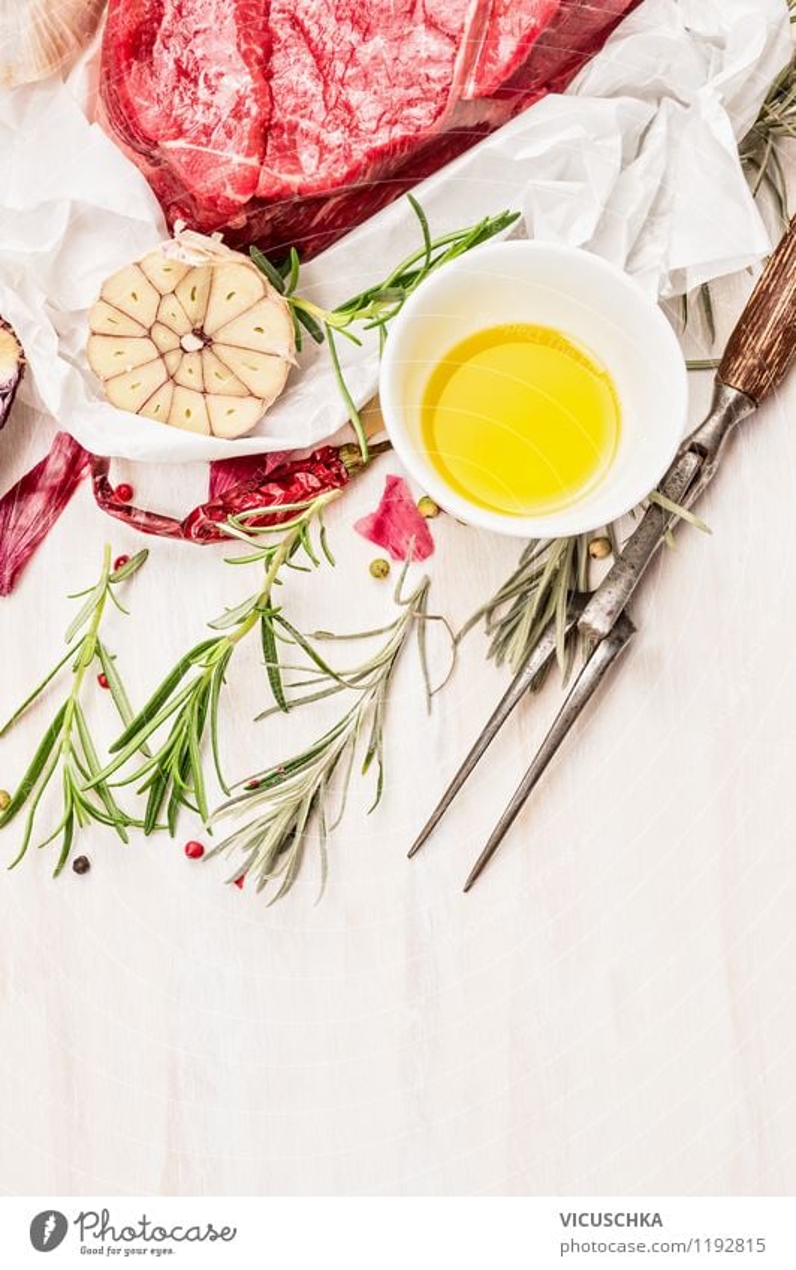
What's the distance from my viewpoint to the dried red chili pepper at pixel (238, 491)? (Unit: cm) Its depth is about 48.8cm.
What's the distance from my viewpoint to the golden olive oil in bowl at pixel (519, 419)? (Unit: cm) Its depth is about 46.2cm.
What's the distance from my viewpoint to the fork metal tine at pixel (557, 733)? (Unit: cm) Its depth is about 46.6cm.
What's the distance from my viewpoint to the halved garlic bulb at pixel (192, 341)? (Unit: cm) Its depth is about 47.4cm.
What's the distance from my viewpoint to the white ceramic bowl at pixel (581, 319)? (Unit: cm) Its depth is about 46.1cm.
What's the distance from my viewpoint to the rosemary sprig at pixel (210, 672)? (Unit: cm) Its depth is about 46.7cm.
